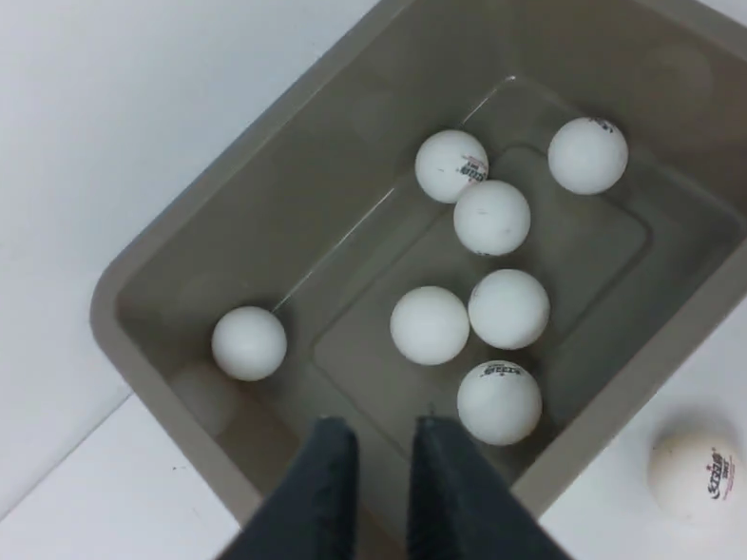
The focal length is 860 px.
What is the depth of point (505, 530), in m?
0.086
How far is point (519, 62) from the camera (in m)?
0.492
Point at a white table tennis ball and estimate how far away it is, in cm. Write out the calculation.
Pixel: (585, 155)
Edge pixels: (560, 183), (615, 127)
Span in pixels = √((615 − 560)² + (183 − 127)²) = 78 px
True span ≈ 3.8 cm
Distance from the camera = focal length × true span ÷ span in pixels = 860 × 3.8 ÷ 78 = 41.9 cm
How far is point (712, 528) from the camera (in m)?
0.380
